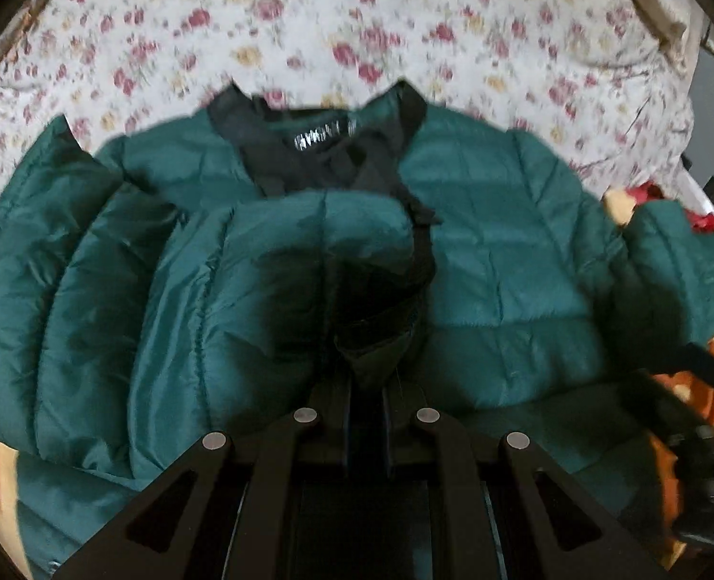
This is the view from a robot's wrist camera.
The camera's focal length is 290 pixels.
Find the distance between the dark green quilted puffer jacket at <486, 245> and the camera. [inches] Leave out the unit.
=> 7.1
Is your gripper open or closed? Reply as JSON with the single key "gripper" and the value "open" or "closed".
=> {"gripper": "closed"}
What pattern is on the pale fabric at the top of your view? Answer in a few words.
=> Small pink and yellow flowers
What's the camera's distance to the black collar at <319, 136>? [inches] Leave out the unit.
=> 7.5
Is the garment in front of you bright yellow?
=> No, it is dark green.
